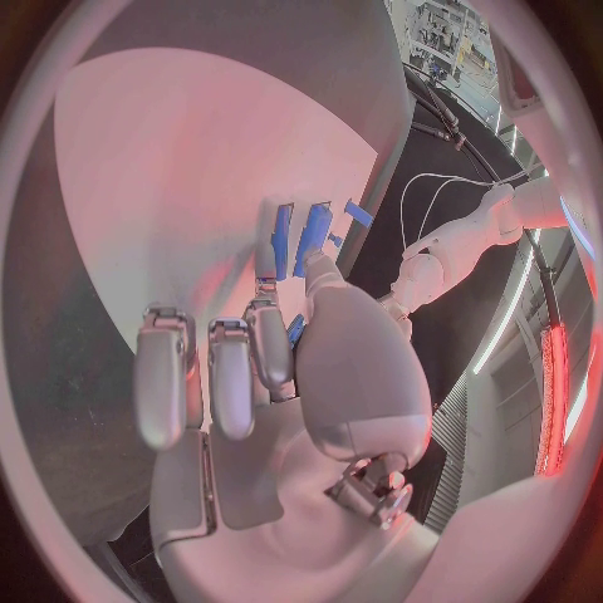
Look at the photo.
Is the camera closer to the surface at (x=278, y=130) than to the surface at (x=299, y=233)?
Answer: Yes
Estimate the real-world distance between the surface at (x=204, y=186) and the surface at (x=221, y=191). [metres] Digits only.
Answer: 0.012
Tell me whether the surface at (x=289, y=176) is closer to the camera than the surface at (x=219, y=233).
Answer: No
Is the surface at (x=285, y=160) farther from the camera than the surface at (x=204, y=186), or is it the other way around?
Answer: surface at (x=285, y=160)
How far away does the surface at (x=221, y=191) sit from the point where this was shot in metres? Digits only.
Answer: 0.086
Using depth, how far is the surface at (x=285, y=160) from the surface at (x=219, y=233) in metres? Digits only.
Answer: 0.067
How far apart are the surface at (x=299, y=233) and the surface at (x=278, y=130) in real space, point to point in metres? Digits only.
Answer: 0.089
